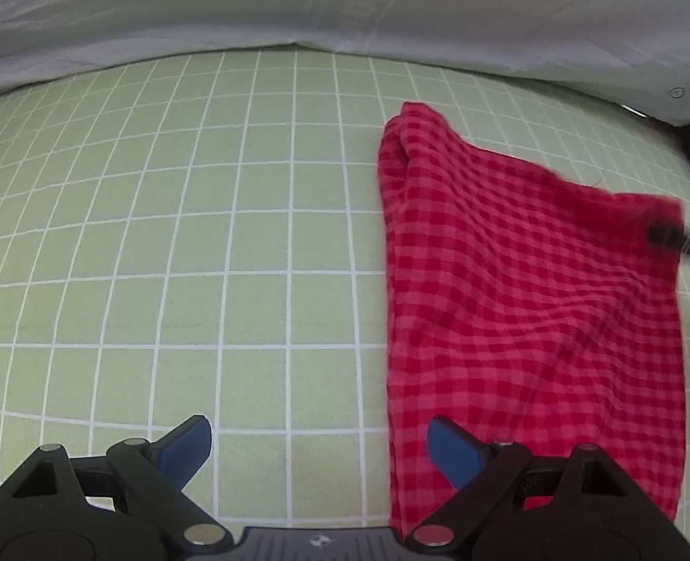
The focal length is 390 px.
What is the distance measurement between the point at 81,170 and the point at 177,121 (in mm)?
91

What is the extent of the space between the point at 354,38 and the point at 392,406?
0.357 metres

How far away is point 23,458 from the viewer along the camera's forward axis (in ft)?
0.480

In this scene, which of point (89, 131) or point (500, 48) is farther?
point (500, 48)

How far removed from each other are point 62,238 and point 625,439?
41.0 cm

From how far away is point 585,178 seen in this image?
31.2 cm

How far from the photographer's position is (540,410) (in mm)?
184

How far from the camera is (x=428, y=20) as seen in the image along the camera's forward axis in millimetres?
320

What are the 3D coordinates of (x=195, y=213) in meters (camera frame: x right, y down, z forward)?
(-0.098, -0.046, 0.238)

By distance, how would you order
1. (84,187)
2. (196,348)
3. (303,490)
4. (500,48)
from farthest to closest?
(500,48) > (84,187) > (196,348) > (303,490)

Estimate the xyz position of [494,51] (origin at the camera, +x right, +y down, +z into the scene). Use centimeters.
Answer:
(16.6, -25.4, 34.3)

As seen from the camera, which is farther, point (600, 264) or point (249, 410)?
point (600, 264)

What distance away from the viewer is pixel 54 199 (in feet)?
0.772

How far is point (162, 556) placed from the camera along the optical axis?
0.044m

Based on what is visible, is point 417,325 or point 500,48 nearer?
point 417,325

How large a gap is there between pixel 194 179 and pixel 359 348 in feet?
0.541

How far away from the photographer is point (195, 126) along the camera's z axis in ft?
0.922

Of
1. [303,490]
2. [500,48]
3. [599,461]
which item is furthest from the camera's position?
[500,48]

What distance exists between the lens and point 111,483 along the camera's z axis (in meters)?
0.071

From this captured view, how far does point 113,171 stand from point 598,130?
512 millimetres

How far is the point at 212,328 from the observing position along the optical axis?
0.202 metres

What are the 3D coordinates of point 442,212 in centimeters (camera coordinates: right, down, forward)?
(5.9, -4.1, 22.4)

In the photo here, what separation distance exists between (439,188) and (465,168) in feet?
0.188
